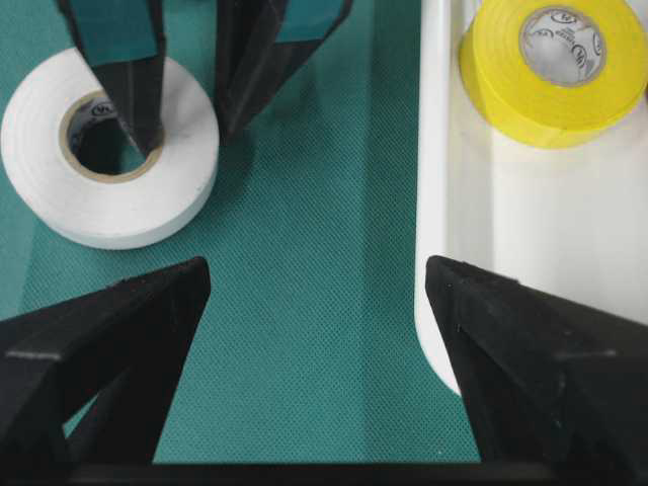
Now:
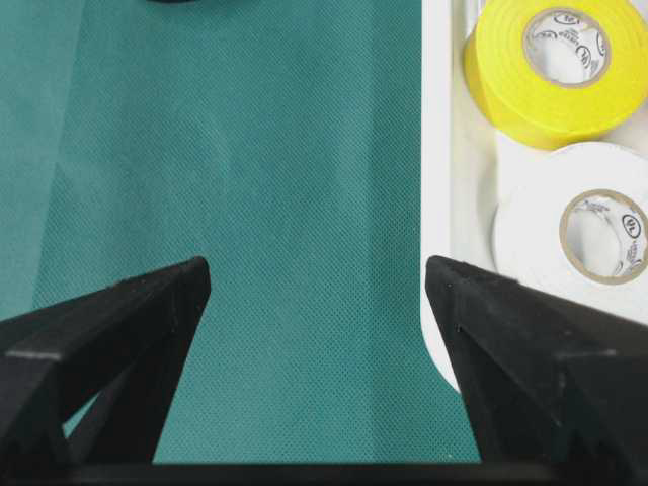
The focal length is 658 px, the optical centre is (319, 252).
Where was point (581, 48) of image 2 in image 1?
[577, 47]
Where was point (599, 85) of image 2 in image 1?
[594, 84]
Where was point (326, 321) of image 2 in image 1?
[319, 316]
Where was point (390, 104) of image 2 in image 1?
[386, 100]
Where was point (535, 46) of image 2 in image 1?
[531, 43]
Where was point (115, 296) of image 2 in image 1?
on the gripper
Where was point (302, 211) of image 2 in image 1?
[296, 205]
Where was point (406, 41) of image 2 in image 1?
[403, 36]
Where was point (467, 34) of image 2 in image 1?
[464, 30]
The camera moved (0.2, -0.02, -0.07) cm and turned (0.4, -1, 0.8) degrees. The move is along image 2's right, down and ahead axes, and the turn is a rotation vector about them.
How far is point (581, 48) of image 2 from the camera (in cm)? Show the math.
In image 1: (577, 47)
Lens distortion: small
Without the rotation = (577, 47) rotated by (-0.4, 1, -0.8) degrees = (587, 47)
Disparity in x = 587 − 581 = 6 px, too small to triangulate
Estimated depth ≈ 27.8 cm
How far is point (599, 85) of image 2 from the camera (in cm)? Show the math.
In image 1: (594, 84)
Lens distortion: small
Without the rotation = (594, 84) rotated by (-0.4, 1, -0.8) degrees = (605, 84)
Disparity in x = 605 − 599 = 6 px, too small to triangulate
Estimated depth ≈ 26.1 cm
